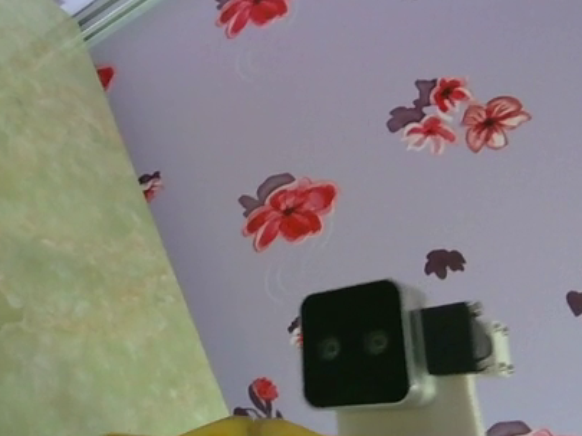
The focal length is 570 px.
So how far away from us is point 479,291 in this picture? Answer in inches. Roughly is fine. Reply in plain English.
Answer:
In this image, the depth of point 479,291 is roughly 24 inches.
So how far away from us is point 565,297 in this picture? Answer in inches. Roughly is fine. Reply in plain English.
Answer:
In this image, the depth of point 565,297 is roughly 23 inches.
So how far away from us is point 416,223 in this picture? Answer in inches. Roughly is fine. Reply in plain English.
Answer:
In this image, the depth of point 416,223 is roughly 25 inches.
